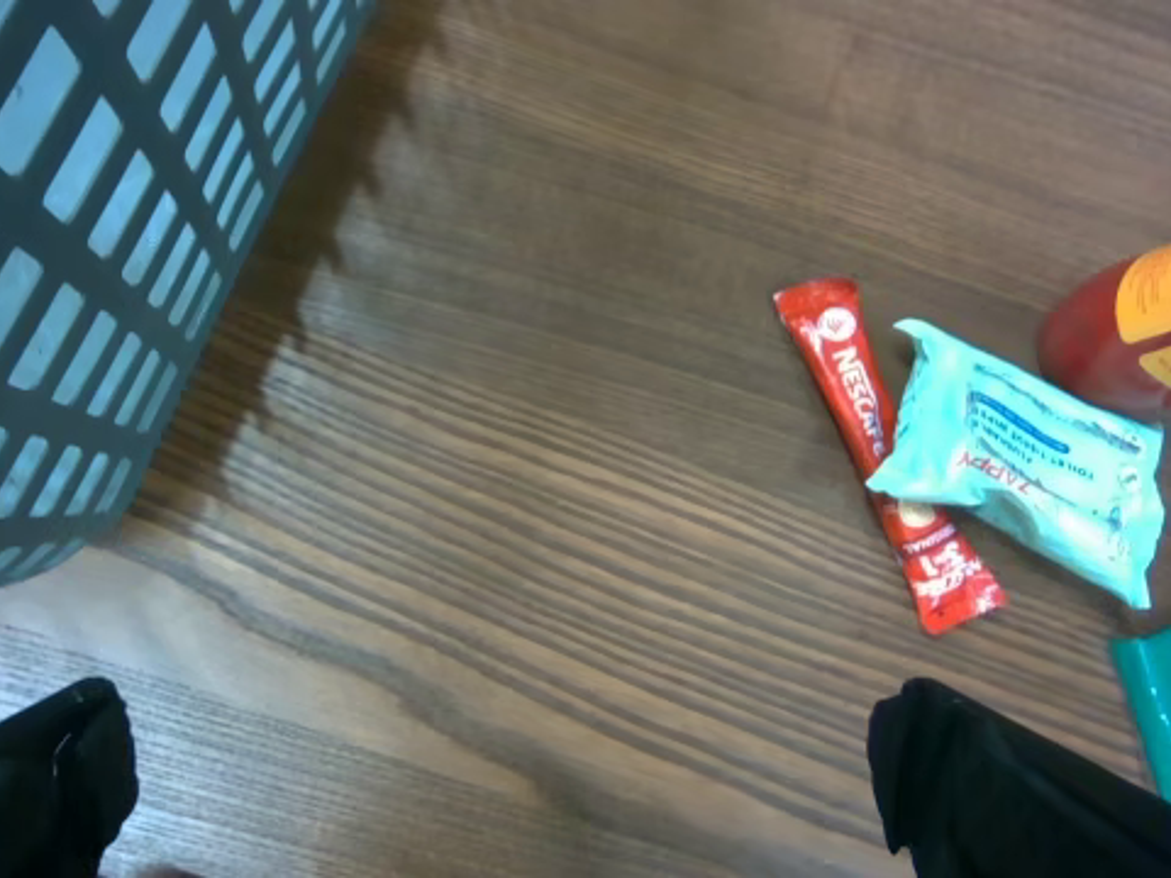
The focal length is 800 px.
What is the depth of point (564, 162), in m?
0.35
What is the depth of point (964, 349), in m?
0.32
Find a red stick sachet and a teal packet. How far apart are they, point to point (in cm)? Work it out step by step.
Red stick sachet: pixel (955, 584), depth ~ 31.7 cm
Teal packet: pixel (1008, 449), depth ~ 30.3 cm
Difference across the image ~ 5.6 cm
Depth difference = 31.7 - 30.3 = 1.4 cm
Total distance = sqrt(difference across the image**2 + depth difference**2) = sqrt(5.6**2 + 1.4**2) = 5.8 cm
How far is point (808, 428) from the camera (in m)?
0.34
